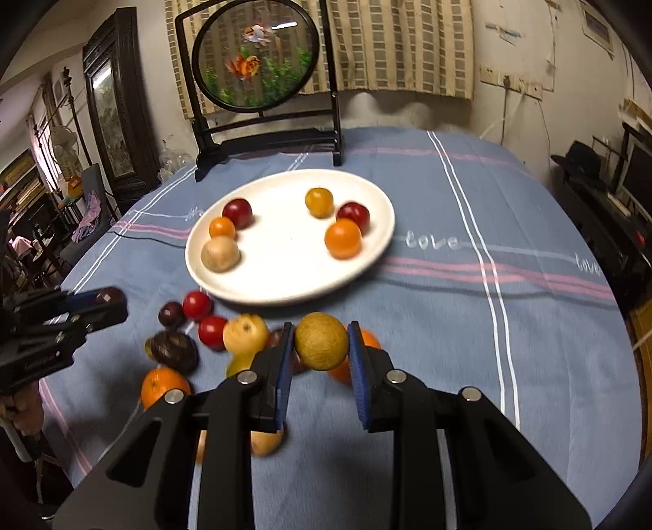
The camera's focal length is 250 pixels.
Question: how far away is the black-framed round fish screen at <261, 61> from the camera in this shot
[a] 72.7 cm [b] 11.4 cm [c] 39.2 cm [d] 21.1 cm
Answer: [c] 39.2 cm

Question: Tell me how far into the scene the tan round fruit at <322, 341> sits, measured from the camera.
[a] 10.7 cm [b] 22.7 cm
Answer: [a] 10.7 cm

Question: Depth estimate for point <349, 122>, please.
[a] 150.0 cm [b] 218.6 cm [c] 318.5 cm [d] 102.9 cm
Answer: [d] 102.9 cm

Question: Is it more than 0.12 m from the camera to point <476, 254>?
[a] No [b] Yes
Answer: [b] Yes

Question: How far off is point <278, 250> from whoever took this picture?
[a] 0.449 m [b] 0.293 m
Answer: [b] 0.293 m

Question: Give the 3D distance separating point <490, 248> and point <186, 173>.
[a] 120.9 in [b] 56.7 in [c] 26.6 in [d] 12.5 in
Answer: [c] 26.6 in

